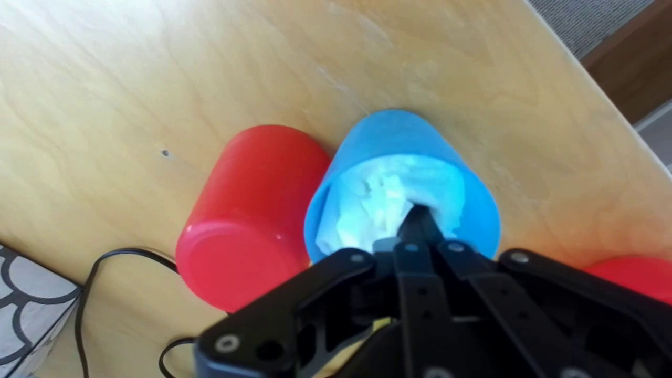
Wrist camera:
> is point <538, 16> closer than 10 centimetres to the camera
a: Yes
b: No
b: No
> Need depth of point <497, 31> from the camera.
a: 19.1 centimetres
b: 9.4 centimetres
a: 19.1 centimetres
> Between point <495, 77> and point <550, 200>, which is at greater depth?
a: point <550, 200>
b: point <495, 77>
a: point <550, 200>
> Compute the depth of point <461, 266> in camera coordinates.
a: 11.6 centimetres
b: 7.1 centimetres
a: 11.6 centimetres
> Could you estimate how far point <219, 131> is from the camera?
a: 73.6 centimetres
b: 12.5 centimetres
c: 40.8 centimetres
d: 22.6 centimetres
d: 22.6 centimetres
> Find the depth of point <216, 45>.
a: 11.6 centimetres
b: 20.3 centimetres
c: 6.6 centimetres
b: 20.3 centimetres
